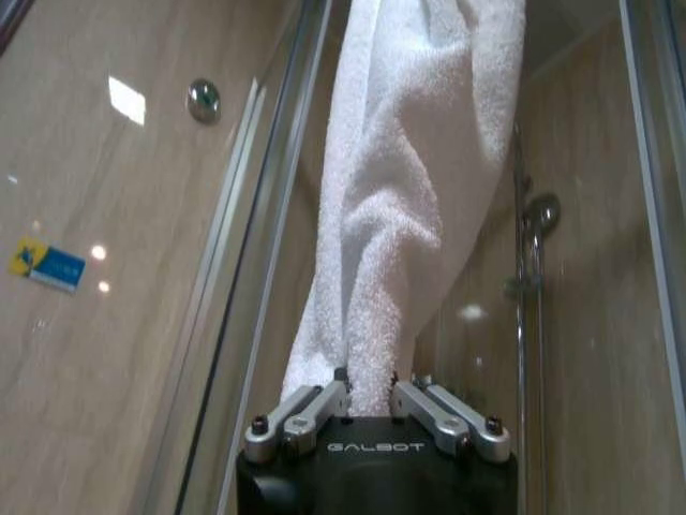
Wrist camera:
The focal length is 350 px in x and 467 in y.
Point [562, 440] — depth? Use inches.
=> About 32.9 inches from the camera.
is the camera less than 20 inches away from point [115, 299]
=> No
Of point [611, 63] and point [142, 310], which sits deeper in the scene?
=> The more distant is point [611, 63].
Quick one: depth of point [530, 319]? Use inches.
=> I'd estimate 38.6 inches.
